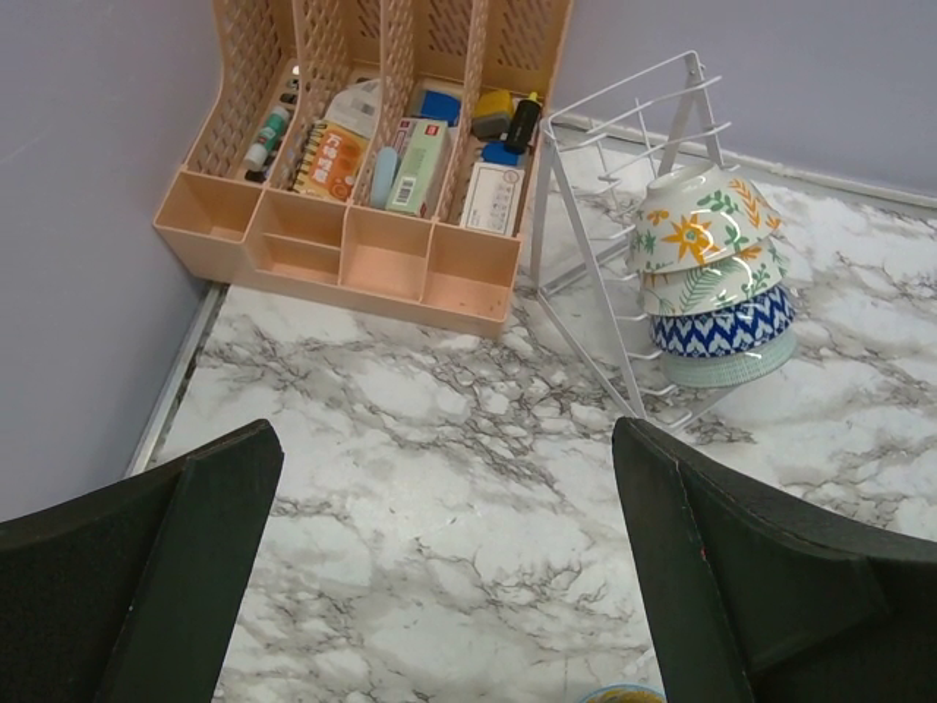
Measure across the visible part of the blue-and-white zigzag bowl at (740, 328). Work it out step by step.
Real size ≈ 3.5 cm
Opposite edges: (719, 310), (730, 353)
Apparent size = √((730 - 719)² + (353 - 310)²) = 44 px
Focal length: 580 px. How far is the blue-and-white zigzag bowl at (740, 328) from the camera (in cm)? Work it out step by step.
Distance from the camera = focal length × real size / apparent size = 580 × 3.5 / 44 = 46.1 cm
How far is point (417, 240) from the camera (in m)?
0.55
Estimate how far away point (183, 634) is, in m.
0.10
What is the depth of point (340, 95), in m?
0.65
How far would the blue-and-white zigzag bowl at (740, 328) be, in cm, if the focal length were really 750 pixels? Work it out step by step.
Distance from the camera = focal length × real size / apparent size = 750 × 3.5 / 44 = 59.7 cm
